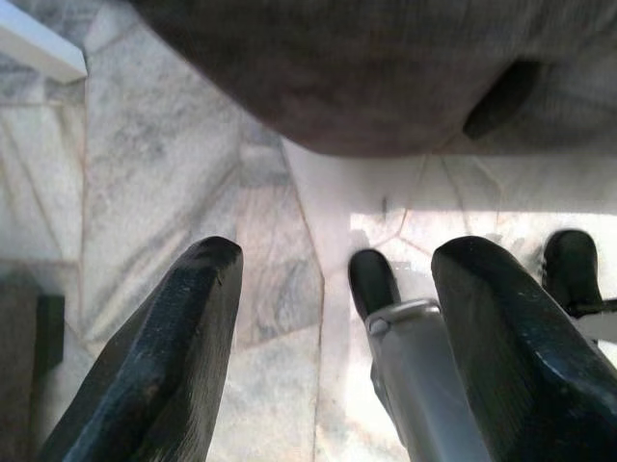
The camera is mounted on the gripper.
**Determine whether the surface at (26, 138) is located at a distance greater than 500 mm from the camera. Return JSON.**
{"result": true}

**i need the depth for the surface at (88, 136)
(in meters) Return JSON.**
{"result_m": 0.687}

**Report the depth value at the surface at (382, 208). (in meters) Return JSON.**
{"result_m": 0.620}

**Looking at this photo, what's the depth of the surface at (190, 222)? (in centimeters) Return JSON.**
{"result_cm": 65.3}

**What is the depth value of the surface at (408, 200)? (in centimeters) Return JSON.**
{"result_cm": 61.7}

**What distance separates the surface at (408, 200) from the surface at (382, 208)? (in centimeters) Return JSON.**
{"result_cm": 4.3}

